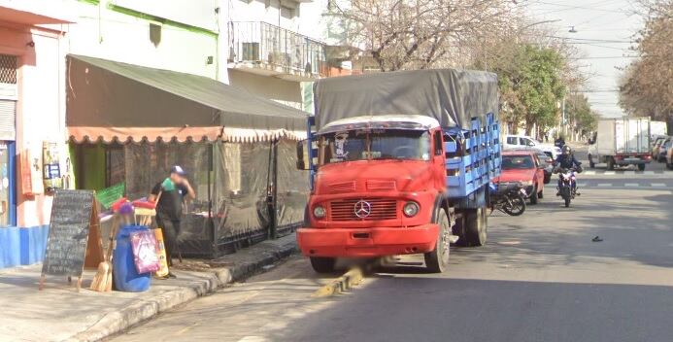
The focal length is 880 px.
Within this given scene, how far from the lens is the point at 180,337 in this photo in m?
9.12

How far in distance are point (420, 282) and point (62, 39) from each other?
7.24 m

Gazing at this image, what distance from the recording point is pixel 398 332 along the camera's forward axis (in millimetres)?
8703

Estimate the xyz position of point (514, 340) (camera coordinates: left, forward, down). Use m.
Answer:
(-1.67, 8.23, 1.59)

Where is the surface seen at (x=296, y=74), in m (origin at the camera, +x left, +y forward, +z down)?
(1.23, 27.19, -2.99)

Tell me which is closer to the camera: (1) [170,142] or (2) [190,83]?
(1) [170,142]

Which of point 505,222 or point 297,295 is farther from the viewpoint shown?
point 505,222

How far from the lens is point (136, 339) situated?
9273mm

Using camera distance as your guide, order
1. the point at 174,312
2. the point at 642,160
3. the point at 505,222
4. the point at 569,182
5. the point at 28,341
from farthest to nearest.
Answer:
the point at 642,160, the point at 569,182, the point at 505,222, the point at 174,312, the point at 28,341

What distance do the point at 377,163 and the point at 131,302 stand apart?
4218mm

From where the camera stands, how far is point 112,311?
397 inches

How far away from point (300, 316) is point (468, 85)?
7.05 meters

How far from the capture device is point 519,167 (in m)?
26.2

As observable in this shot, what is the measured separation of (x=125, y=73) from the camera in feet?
48.4

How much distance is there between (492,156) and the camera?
18.2 metres

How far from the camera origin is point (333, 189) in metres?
12.5

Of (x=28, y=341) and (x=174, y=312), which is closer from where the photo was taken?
(x=28, y=341)

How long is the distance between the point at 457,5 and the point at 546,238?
14.1 m

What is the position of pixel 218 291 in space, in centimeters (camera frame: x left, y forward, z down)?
(170, 1257, 173)

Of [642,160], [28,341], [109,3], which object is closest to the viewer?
[28,341]

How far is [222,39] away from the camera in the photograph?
70.0 feet

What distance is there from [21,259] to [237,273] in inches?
131

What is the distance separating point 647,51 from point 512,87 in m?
17.4
